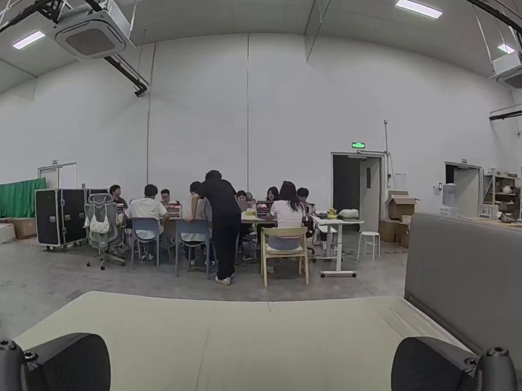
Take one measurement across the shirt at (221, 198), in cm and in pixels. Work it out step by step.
Actual span ≈ 54.3 cm
Opposite edges: (207, 180), (233, 214)
Span in pixels = √((233 - 207)² + (214 - 180)²) = 43 px
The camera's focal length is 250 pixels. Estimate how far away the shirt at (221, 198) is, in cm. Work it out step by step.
Depth = focal length × actual span / span in pixels = 250 × 54.3 / 43 = 315.7 cm
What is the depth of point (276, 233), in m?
2.85
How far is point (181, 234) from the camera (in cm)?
320.5
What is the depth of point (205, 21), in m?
5.00
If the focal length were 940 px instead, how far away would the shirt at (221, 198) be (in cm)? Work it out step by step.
Depth = focal length × actual span / span in pixels = 940 × 54.3 / 43 = 1187.0 cm
